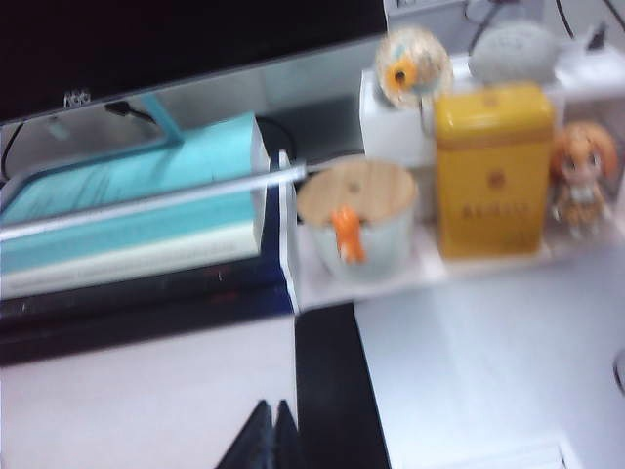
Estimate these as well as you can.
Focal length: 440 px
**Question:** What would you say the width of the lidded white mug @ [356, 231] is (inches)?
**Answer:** Roughly 3.6 in.

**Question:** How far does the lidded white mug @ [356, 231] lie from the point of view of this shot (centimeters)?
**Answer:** 33.4 cm.

